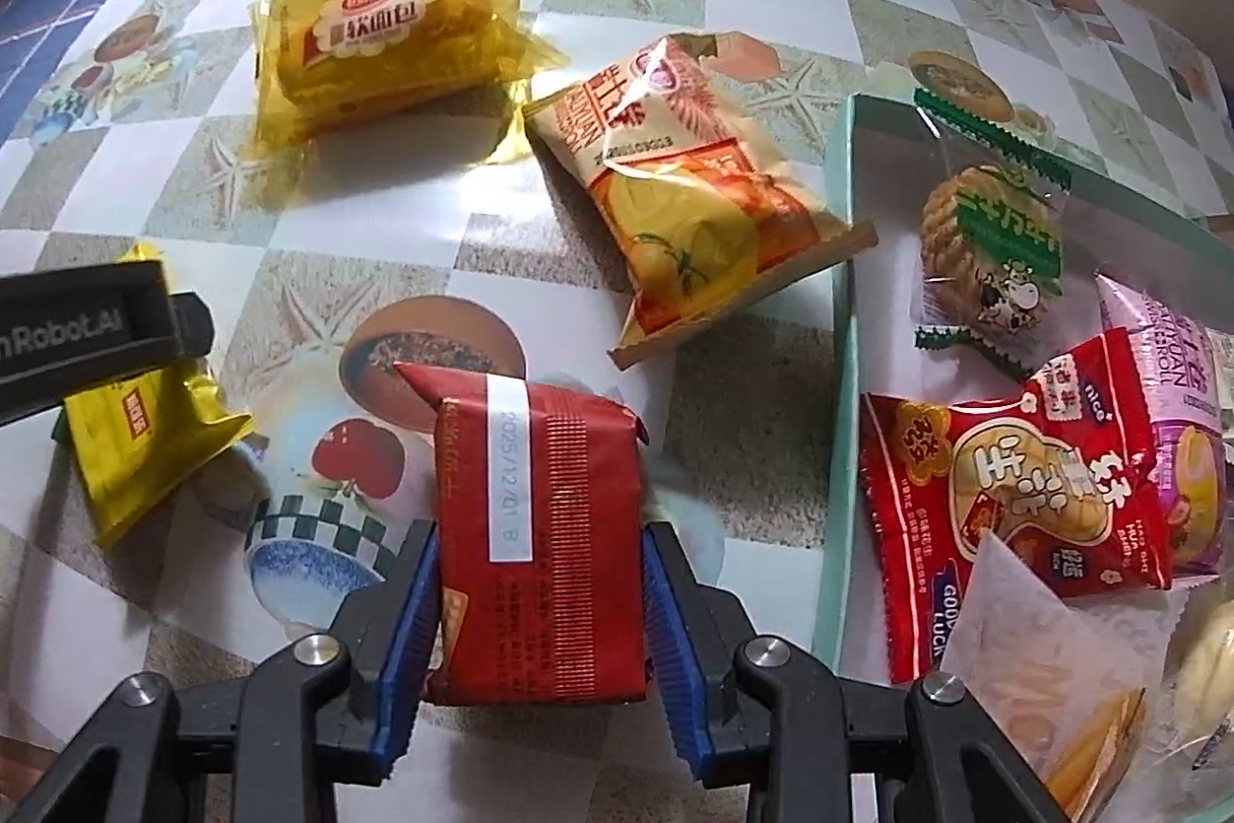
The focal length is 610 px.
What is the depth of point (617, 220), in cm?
14.2
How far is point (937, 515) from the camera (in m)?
0.12
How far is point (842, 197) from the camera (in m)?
0.14
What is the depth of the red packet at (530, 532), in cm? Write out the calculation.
True size ≈ 3.8 cm
Edge pixels: (436, 535), (641, 530)
Apparent size = √((641 - 436)² + (535 - 530)²) = 205 px
Distance from the camera = focal length × true size / apparent size = 610 × 3.8 / 205 = 11.3 cm
